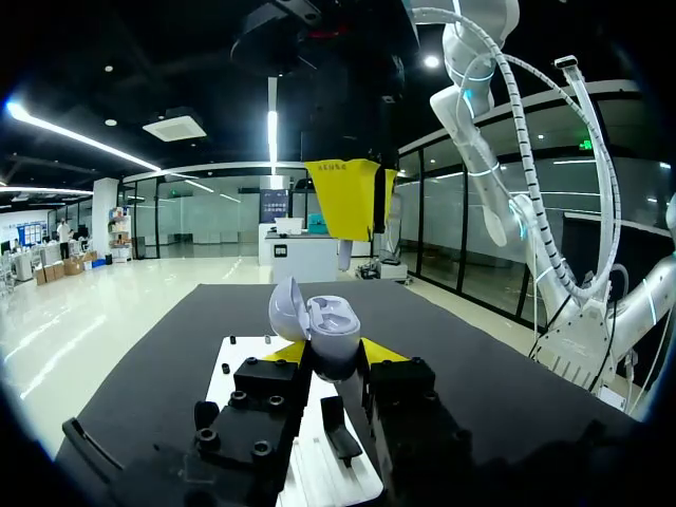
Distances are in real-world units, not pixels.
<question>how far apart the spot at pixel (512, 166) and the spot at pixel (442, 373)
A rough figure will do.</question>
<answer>Best guess: 9 feet.</answer>
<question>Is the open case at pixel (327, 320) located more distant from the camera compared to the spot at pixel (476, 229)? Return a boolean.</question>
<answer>False</answer>
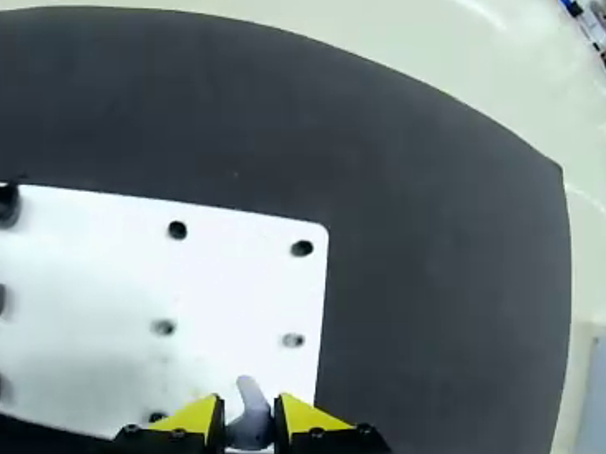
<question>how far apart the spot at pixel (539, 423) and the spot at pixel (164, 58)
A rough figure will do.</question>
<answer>Best guess: 2 feet.</answer>
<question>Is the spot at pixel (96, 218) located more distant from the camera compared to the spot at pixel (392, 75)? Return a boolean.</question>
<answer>False</answer>
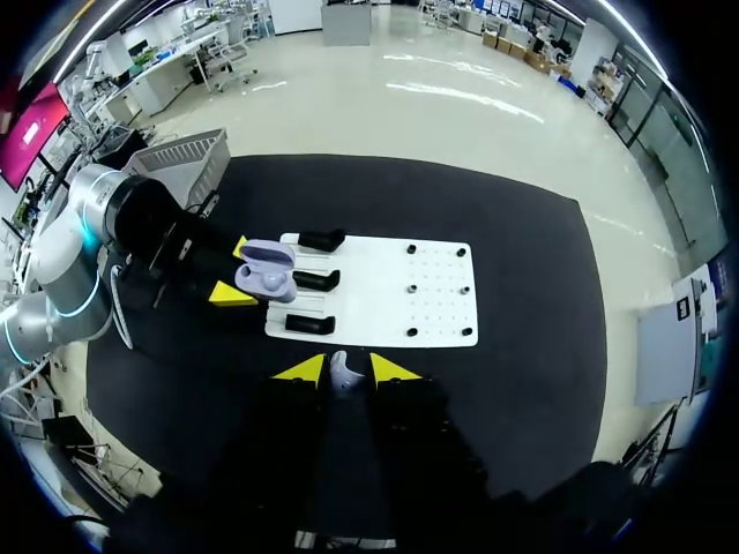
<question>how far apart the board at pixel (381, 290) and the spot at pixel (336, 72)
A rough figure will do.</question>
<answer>Best guess: 9 feet.</answer>
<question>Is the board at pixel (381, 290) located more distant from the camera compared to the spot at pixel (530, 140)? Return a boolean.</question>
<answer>False</answer>
